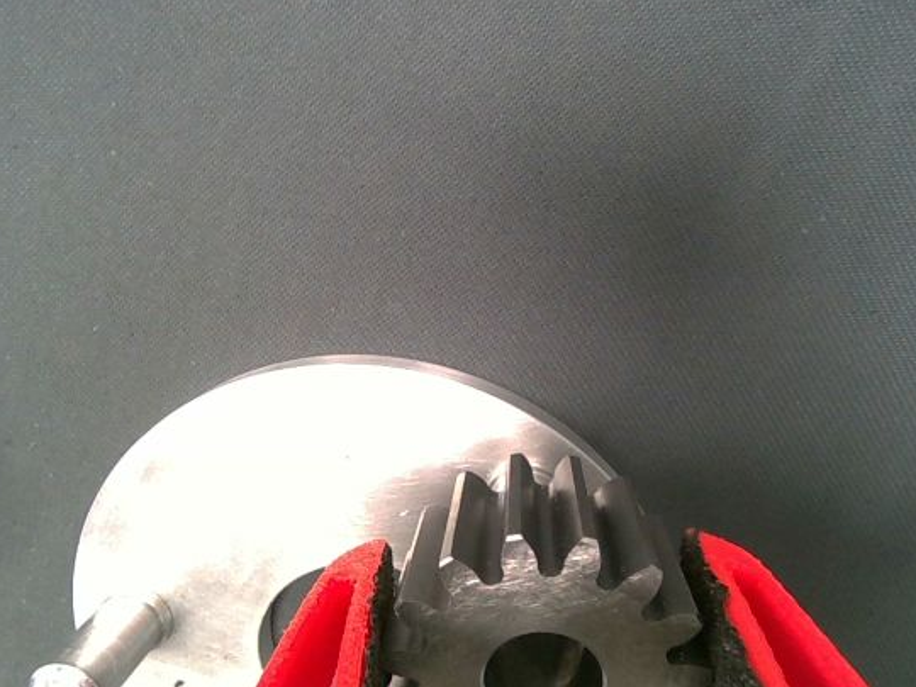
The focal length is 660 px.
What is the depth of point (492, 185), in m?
0.117
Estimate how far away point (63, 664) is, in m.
0.118
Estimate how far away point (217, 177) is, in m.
0.120
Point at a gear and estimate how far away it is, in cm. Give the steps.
Position in the image: (550, 660)
Opposite edges: (392, 625), (699, 625)
Size in the image = 699 - 392 = 307 px
Physical size ~ 3.8 cm
Depth = focal length * physical size / size in the image = 660 * 3.8 / 307 = 8.2 cm
